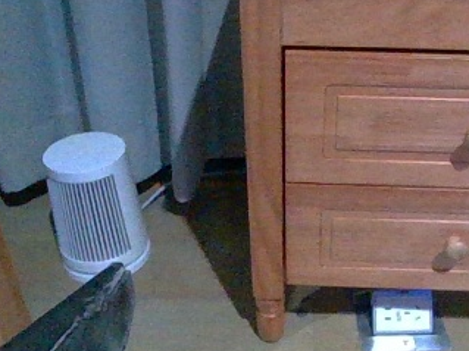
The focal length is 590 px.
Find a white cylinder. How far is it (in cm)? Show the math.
Pixel: (97, 203)
Endpoints: (53, 215), (137, 195)
Size in pixels = sqrt((137 - 53)**2 + (215 - 195)**2) = 86 px
Actual size ~ 11.6 cm
Depth = focal length * actual size / size in pixels = 590 * 11.6 / 86 = 79.6 cm
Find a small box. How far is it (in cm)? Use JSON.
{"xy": [403, 322], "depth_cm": 75.2}
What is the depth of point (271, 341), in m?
0.747
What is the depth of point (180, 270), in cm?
86.9
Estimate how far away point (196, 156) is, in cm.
89.9
